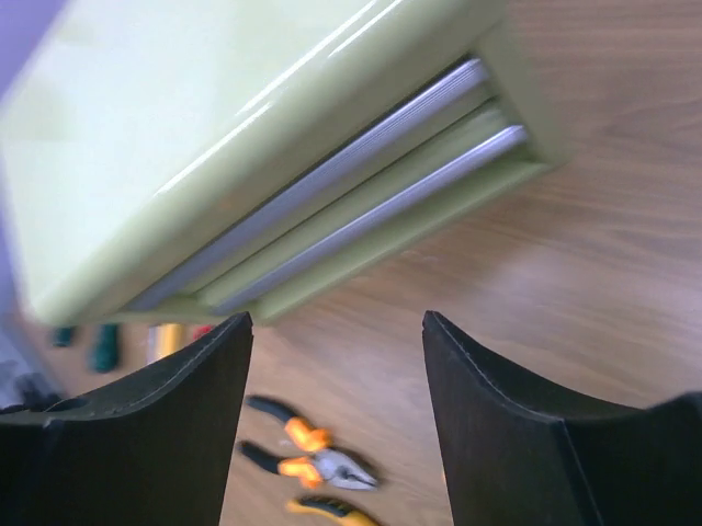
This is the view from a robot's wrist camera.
If you measured from the camera, would the spot at pixel (540, 137) or the spot at pixel (500, 73) be closer? Reply in plain English.
Between the spot at pixel (500, 73) and the spot at pixel (540, 137), the nearer to the camera turns out to be the spot at pixel (500, 73).

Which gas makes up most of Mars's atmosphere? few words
Carbon dioxide

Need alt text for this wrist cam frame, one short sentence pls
A robot gripper hovers over a wooden surface with a pale green box-like object and some hand tools.

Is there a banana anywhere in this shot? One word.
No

What's the z-distance of the spot at pixel (37, 180) from the camera? No need to be exact. Reply in plain English.
In this image, the depth of the spot at pixel (37, 180) is roughly 234mm.

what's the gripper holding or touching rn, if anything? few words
Nothing, the jaws are open

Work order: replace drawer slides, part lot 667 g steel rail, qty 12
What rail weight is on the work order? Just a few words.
667 g

What's the camera depth reading for the olive chest at (221, 119)? No need to be exact. Reply in plain English.
The camera sees the olive chest at (221, 119) at a depth of 166mm.

